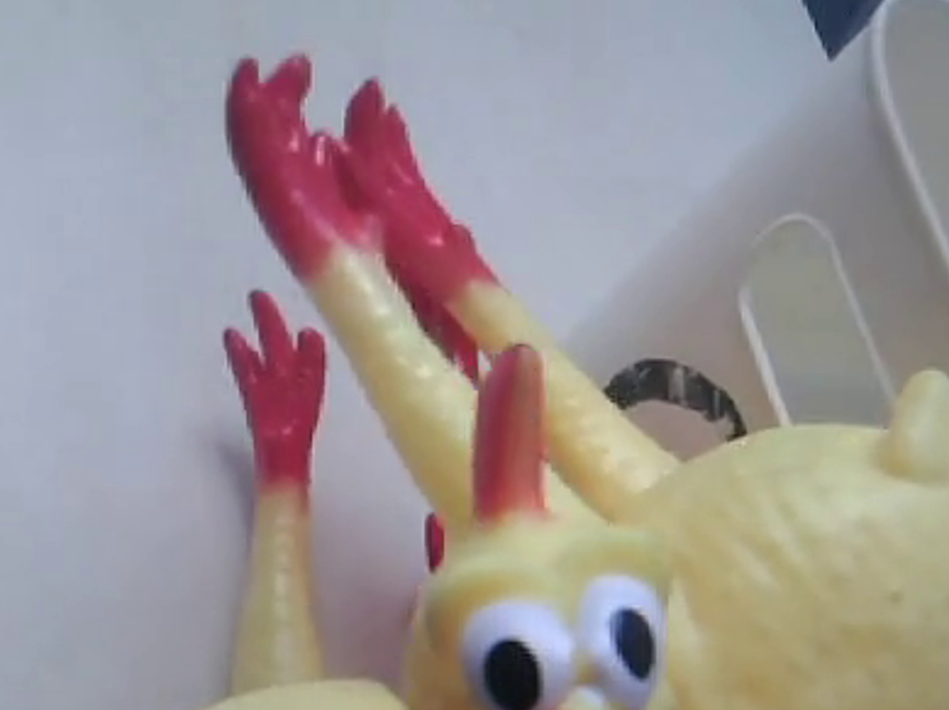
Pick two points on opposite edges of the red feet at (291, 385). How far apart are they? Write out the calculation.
Actual size: about 1.9 cm
Endpoints: (243, 398), (323, 378)
Apparent size = sqrt((323 - 243)^2 + (398 - 378)^2) = 82 px
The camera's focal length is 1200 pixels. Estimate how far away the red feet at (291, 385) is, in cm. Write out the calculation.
Distance = focal length * actual size / apparent size = 1200 * 1.9 / 82 = 27.8 cm
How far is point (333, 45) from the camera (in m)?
0.367
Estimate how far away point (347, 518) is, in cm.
29.8
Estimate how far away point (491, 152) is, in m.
0.391
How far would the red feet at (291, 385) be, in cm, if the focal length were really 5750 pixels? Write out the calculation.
Distance = focal length * actual size / apparent size = 5750 * 1.9 / 82 = 133.2 cm
